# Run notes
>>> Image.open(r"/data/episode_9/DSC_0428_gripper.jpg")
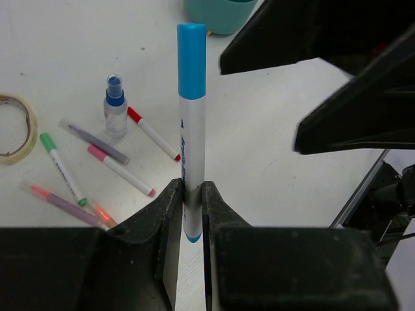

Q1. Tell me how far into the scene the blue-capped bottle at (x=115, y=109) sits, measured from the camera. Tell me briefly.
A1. Depth: 0.334 m.

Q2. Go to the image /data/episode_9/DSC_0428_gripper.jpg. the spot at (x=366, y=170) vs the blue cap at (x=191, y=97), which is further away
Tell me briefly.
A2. The spot at (x=366, y=170) is more distant.

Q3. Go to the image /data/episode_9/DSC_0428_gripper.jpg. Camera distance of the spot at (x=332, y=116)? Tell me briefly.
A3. Close to 0.092 m.

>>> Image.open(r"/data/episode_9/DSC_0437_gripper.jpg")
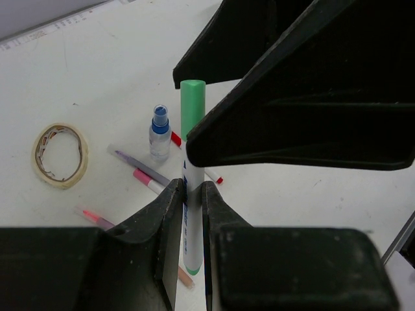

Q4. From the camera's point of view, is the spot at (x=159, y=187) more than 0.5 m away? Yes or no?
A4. No.

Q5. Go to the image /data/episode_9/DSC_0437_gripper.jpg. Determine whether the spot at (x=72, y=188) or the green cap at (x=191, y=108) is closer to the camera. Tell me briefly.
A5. That would be the green cap at (x=191, y=108).

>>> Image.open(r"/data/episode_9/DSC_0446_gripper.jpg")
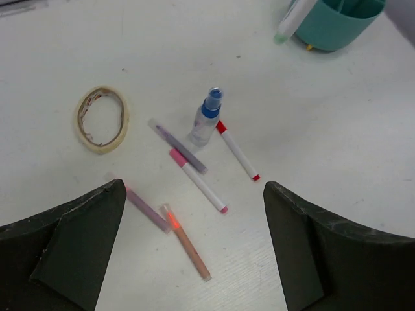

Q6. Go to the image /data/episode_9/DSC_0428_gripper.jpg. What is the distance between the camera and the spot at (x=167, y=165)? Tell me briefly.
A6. It's 0.417 m away.

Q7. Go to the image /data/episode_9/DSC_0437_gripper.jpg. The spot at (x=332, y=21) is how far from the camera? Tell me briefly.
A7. Its depth is about 0.068 m.

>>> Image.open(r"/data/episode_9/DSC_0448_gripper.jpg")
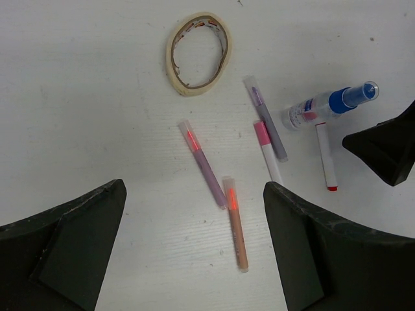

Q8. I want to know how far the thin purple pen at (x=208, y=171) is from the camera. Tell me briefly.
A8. Roughly 0.313 m from the viewpoint.

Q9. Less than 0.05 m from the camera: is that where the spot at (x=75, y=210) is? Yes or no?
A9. No.

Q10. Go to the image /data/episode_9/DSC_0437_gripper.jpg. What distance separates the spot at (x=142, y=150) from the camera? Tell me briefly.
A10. Around 0.425 m.

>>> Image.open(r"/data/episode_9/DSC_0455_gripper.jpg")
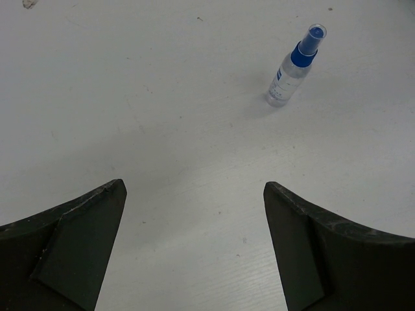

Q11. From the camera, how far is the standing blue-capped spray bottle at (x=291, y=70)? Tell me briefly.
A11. The camera is 0.275 m from the standing blue-capped spray bottle at (x=291, y=70).

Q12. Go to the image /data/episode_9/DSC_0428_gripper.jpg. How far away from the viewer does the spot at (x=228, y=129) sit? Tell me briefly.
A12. Depth: 0.475 m.

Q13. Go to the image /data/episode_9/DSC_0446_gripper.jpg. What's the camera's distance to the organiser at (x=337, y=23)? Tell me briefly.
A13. About 0.423 m.

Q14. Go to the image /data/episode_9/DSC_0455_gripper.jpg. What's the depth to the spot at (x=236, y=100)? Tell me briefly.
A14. It's about 0.357 m away.

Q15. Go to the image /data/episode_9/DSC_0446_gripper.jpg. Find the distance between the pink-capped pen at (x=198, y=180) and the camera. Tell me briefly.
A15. Roughly 0.381 m.

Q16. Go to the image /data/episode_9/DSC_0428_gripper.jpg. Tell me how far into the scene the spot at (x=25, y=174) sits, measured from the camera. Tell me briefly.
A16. Approximately 0.353 m.

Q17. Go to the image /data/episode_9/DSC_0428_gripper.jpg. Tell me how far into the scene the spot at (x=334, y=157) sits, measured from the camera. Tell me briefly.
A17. 0.524 m.

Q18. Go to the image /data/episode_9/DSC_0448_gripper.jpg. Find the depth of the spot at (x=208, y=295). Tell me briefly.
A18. Roughly 0.315 m from the viewpoint.

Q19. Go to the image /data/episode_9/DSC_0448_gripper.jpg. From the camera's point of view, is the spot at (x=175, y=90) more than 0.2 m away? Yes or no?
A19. Yes.

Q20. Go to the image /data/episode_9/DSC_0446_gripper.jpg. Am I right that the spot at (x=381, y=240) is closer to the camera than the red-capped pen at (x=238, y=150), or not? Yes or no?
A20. Yes.

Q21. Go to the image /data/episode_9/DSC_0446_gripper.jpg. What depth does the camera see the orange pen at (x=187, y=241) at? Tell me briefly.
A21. 0.351 m or so.

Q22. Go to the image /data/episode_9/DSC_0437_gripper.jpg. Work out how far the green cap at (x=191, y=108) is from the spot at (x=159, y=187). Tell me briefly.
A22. My estimate is 0.294 m.

